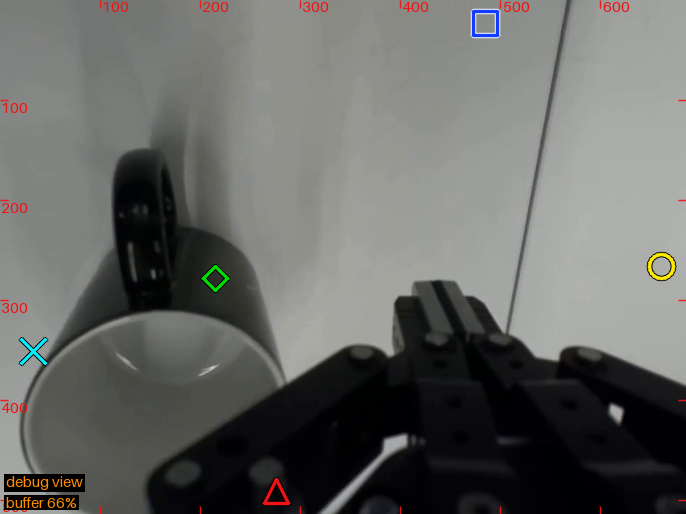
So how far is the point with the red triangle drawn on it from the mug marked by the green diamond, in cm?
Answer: 12.2 cm
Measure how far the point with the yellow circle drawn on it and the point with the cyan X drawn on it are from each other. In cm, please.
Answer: 34.7 cm
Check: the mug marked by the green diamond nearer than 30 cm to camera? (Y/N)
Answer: Y
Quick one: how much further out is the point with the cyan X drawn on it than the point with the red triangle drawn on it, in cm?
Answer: 16.2 cm
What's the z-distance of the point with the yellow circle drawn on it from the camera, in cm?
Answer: 31.8 cm
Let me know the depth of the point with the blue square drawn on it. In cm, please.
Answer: 24.6 cm
